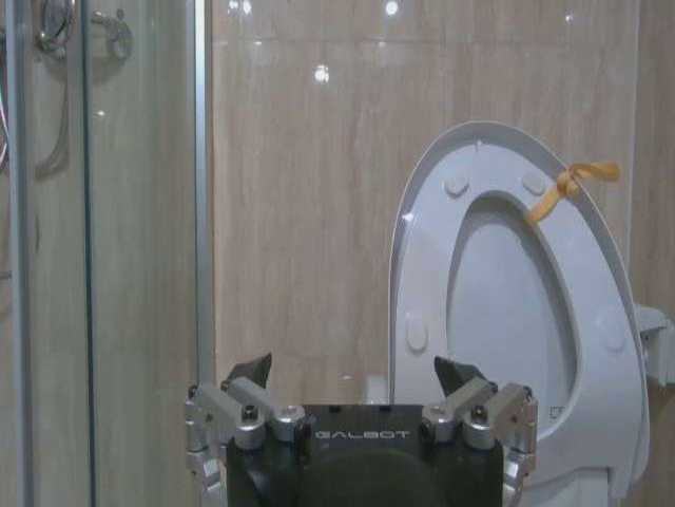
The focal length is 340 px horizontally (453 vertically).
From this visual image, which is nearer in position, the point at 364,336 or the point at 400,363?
the point at 400,363

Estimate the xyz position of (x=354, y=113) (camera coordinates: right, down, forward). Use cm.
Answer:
(3.9, -26.9, 86.1)

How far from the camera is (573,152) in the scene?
866 millimetres

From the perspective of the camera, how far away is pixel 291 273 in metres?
0.86

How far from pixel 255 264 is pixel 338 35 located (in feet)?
1.56

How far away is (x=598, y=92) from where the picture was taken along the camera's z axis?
860mm

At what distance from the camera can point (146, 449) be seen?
0.62 m

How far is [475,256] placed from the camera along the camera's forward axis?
1.994ft

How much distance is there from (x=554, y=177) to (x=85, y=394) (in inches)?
30.43

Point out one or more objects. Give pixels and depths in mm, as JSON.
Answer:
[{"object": "lid", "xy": [512, 307], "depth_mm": 595}]

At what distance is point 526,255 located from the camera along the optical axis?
1.971ft

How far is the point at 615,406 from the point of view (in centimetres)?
50.4

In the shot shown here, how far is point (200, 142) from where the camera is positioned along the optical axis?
2.653ft

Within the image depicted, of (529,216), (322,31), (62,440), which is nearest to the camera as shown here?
(62,440)

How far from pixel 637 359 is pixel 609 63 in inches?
25.23

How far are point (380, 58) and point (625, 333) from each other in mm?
662

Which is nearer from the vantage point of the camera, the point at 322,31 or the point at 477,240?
the point at 477,240

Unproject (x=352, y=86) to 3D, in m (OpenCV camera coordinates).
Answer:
(0.034, -0.319, 0.856)
